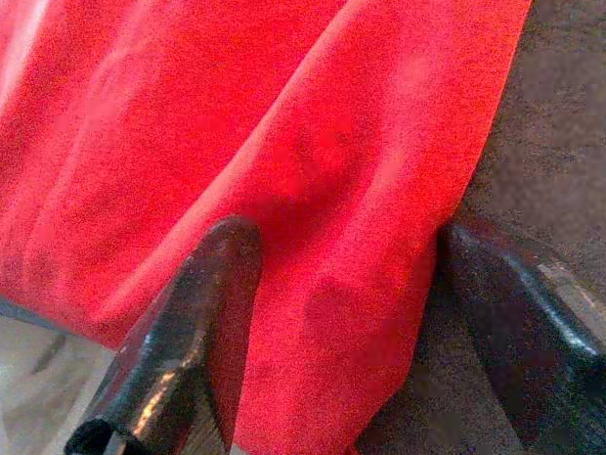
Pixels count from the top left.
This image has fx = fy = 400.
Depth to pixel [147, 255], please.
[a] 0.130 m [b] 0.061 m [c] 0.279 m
[a]
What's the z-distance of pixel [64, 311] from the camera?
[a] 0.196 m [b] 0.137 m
[b]
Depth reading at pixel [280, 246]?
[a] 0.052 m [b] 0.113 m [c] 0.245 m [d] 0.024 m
[b]
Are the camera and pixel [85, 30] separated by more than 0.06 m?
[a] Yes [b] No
[a]
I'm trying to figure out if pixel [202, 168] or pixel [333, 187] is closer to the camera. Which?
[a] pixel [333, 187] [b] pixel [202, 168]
[a]
